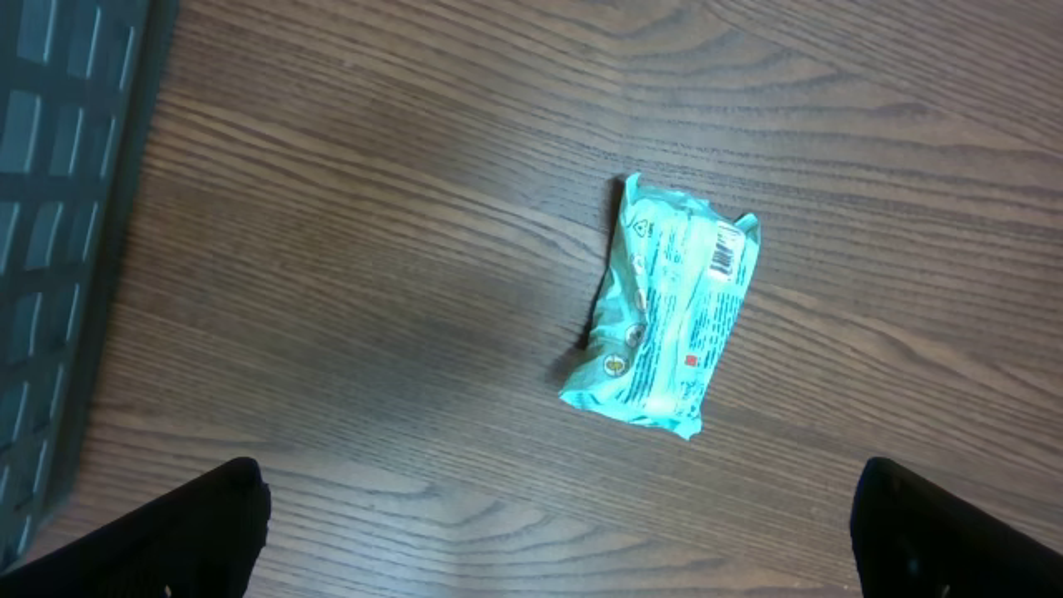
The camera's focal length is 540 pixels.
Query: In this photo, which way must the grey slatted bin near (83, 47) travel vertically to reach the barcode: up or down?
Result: down
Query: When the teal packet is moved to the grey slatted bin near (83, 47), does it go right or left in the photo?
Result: left
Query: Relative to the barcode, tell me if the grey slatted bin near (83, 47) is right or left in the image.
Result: left
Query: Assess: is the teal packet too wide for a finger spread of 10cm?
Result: no
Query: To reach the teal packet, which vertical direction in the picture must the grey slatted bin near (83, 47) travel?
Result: down
